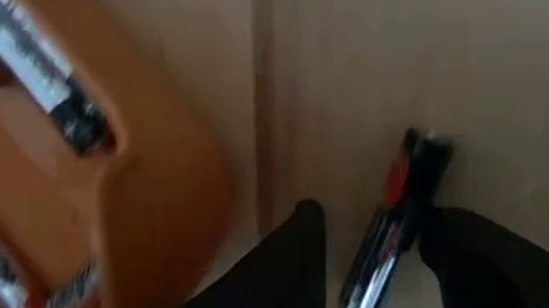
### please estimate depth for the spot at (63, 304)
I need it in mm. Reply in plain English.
About 135 mm.

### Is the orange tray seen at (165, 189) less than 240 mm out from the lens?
yes

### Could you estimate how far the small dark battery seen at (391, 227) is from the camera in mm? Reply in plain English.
I'd say 107 mm.

